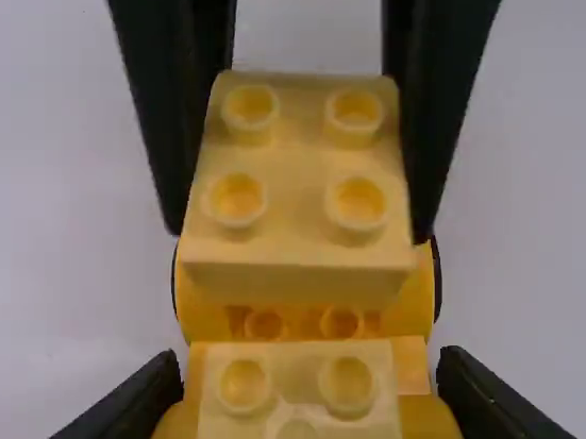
Prompt: I need the width of the yellow block at (298, 220). (Unit: centimeters)
Response: 3.3 cm

Prompt: From where this photo was taken, how far away is the yellow block at (298, 220) in centimeters?
Response: 6.1 cm

